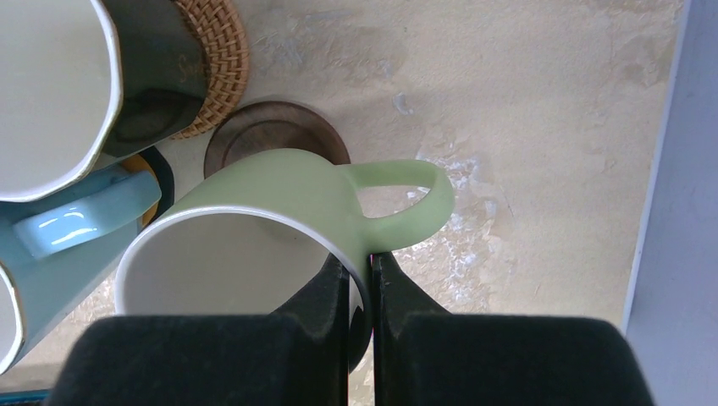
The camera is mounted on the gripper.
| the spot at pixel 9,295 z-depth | 12.6 centimeters |
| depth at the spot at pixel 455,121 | 22.6 centimeters |
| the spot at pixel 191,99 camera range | 16.8 centimeters |
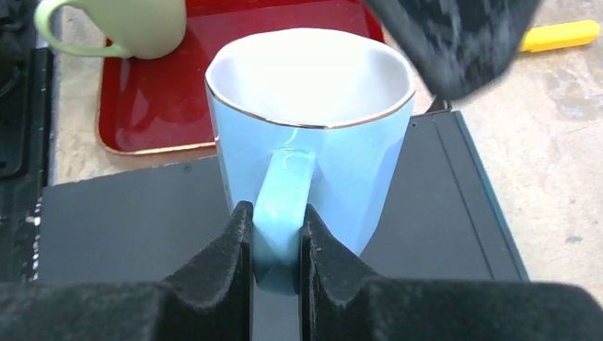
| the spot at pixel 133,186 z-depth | 26.0 centimeters |
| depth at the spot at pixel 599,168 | 30.5 centimeters |
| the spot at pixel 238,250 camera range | 9.6 centimeters |
